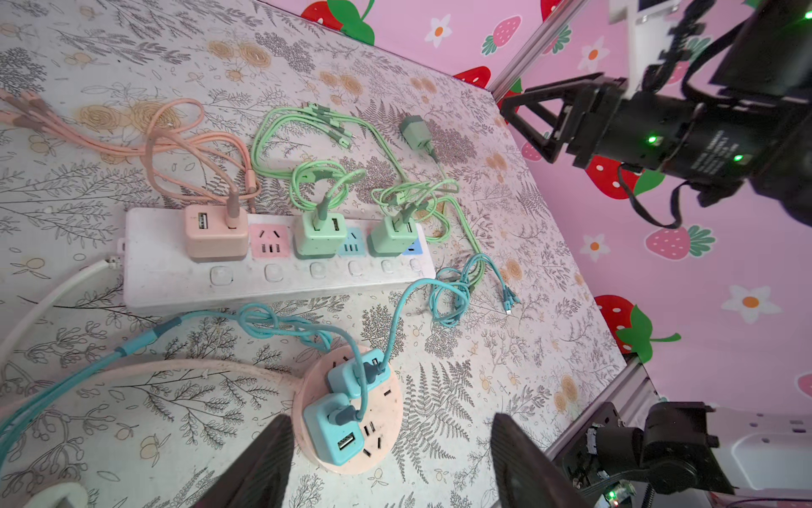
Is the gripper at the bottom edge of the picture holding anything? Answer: No, its dark fingers are open with nothing between them.
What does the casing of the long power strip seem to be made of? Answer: It seems to be made of hard, glossy plastic.
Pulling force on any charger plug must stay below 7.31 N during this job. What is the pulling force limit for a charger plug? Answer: 7.31 N
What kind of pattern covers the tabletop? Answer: It has a botanical print of leafy sprigs, ferns and yellowish flowers on a pale background.
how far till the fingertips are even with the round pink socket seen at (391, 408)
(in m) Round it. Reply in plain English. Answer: Still 0.13 m.
